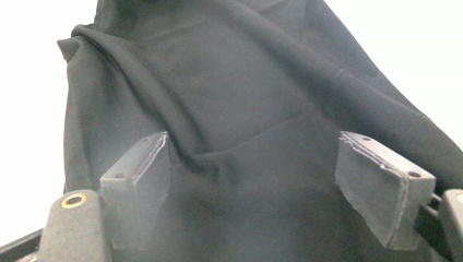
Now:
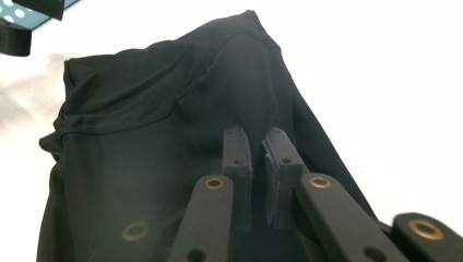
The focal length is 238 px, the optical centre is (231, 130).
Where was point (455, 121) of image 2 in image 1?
out of view
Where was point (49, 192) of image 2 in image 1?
[73, 105]
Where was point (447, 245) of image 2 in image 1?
on the gripper
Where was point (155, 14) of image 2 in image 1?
out of view
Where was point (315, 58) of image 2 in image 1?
out of view
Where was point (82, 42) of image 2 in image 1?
out of view
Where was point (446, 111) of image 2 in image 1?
out of view
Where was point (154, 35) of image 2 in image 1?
out of view
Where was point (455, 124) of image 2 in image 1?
out of view
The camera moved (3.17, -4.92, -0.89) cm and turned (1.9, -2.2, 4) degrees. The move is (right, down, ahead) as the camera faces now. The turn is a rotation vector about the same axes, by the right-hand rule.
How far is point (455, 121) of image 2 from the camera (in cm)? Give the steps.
Match in image 1: out of view, so can't triangulate
Depth by eye ~ 14.6 cm
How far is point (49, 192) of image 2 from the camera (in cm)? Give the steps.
Match in image 1: (73, 105)
Lens distortion: small
Corrected for the turn = (73, 105) rotated by (-1.9, 2.2, -4) degrees = (85, 124)
Disparity in y = 124 - 192 = -68 px
Pixels from centre = 124 - 130 = -6 px
Depth = (focal length * move down - pixels from centre * move ahead) / disparity = (238 * (-4.92) - (-6) * (-0.89)) / (-68) = (-1170.96 - 5.34) / (-68) = -1176.3 / (-68) = 17.3 cm
